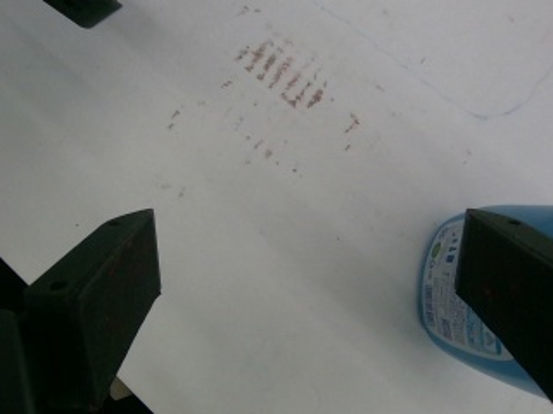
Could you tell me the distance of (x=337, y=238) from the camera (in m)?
0.26

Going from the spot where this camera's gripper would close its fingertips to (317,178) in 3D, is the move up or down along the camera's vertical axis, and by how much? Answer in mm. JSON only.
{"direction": "up", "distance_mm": 27}

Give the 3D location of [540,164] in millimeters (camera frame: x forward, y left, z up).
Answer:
(263, -185, 30)

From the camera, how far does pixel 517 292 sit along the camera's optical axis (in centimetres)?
7.9

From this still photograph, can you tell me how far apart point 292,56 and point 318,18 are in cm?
3.7

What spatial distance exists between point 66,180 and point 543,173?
0.34 metres

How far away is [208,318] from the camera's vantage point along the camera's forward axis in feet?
0.84

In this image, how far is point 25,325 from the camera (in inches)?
2.46

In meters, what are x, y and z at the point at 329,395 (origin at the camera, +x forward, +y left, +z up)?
(0.247, -0.035, -0.125)

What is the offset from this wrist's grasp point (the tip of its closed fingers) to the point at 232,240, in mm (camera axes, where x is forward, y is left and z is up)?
(152, 39, -17)

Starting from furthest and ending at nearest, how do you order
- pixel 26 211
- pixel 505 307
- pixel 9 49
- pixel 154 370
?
pixel 9 49 → pixel 26 211 → pixel 154 370 → pixel 505 307

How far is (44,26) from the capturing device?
0.30 m

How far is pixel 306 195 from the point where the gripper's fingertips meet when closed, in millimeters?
156

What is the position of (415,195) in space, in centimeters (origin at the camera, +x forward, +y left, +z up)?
(26.4, -9.7, 0.8)

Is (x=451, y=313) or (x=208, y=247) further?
(x=208, y=247)

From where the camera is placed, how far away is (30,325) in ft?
0.20

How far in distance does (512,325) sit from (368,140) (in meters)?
0.20

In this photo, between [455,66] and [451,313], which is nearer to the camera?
[451,313]

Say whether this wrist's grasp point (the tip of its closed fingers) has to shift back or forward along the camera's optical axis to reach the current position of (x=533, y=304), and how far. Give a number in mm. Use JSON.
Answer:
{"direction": "back", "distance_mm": 38}

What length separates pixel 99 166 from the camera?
27.7cm

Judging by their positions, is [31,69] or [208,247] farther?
[31,69]

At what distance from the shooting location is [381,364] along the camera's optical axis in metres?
0.25

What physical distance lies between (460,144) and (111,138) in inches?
10.05

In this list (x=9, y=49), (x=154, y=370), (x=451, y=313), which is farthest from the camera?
(x=9, y=49)

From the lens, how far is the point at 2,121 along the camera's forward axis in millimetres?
287

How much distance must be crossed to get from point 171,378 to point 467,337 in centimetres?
18.6

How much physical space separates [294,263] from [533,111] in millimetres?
203
